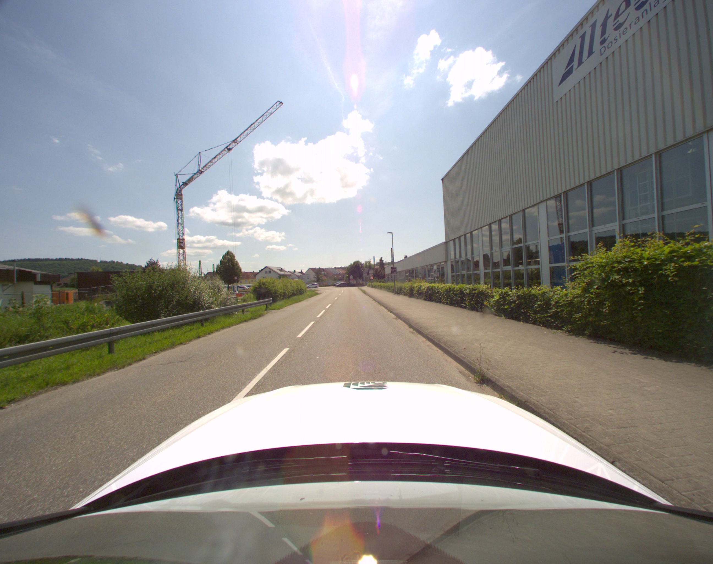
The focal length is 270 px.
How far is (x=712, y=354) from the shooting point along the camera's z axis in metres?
3.64

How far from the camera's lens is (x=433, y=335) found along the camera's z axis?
6704 millimetres

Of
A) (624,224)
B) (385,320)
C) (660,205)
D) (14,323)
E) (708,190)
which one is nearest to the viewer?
(708,190)

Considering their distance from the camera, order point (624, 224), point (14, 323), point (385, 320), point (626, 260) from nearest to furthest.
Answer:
point (626, 260) < point (624, 224) < point (385, 320) < point (14, 323)

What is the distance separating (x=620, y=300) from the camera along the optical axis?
4789 mm

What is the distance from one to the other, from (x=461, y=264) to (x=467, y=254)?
3.18m

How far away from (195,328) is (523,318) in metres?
11.1

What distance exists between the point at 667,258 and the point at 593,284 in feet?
3.95

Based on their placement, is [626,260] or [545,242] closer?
[626,260]

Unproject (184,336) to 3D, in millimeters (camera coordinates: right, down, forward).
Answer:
(-5545, 1721, 8346)

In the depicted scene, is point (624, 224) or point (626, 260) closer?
point (626, 260)

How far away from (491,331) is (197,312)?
1159 cm

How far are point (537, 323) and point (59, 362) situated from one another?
1097cm

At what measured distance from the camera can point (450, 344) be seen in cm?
560

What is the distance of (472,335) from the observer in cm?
636

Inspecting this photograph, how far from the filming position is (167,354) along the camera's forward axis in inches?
261

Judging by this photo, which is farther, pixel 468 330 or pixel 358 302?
pixel 358 302

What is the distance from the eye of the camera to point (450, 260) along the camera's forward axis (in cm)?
2078

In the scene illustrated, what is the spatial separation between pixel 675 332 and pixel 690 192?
225 inches

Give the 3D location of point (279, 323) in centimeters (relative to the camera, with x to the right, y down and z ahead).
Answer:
(-341, 174, 1104)

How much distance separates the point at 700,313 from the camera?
12.2 feet

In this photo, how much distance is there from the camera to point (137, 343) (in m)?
7.45

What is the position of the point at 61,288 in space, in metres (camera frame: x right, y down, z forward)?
(-56.97, 1.47, 50.73)
